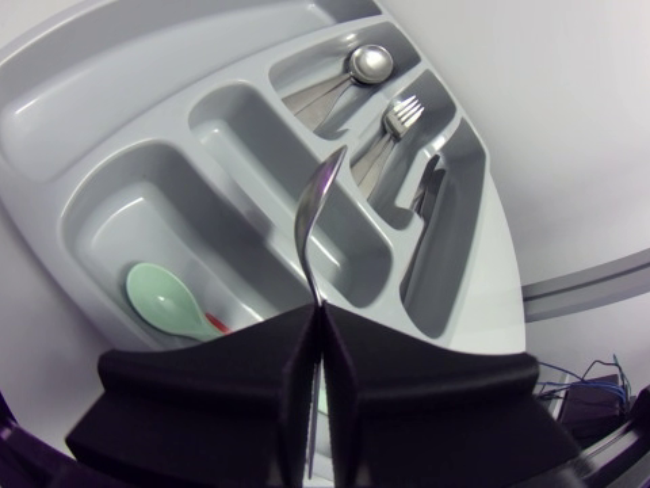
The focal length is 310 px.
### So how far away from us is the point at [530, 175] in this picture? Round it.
53 cm.

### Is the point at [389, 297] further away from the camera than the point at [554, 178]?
No.

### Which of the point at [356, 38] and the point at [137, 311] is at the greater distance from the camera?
The point at [356, 38].

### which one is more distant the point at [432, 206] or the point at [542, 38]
The point at [542, 38].

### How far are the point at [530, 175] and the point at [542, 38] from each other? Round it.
29 cm.

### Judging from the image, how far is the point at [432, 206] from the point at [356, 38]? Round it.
18 cm.

